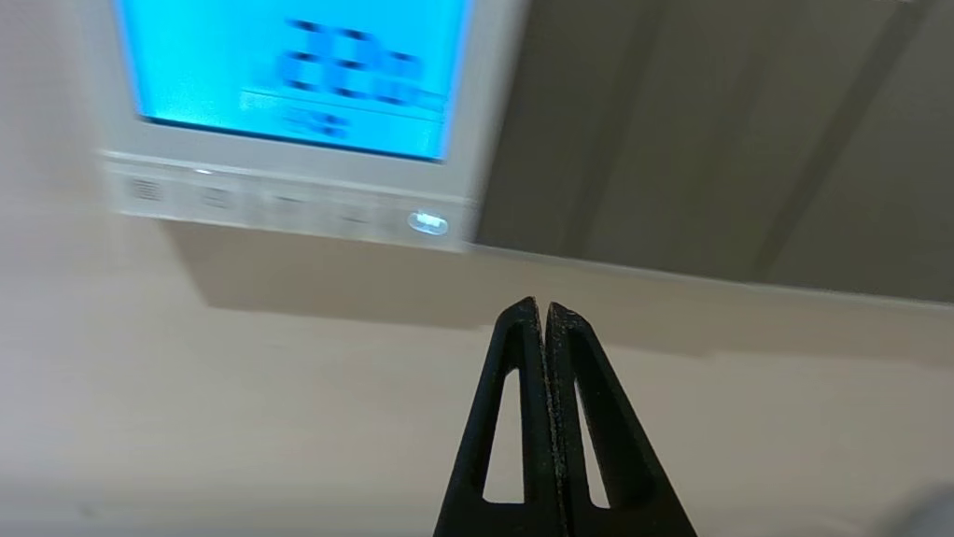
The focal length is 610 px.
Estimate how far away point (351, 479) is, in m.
0.260
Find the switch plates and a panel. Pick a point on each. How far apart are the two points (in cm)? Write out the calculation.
Switch plates: at (427, 222), depth ≈ 15.4 cm
Panel: at (492, 108), depth ≈ 13.5 cm
Offset in the image plane ≈ 2.7 cm
Depth offset = 15.4 - 13.5 = 1.9 cm
Distance = sqrt(offset in the image plane^2 + depth offset^2) = sqrt(2.7^2 + 1.9^2) = 3.3 cm
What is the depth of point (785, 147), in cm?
15.0
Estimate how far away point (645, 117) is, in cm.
14.2
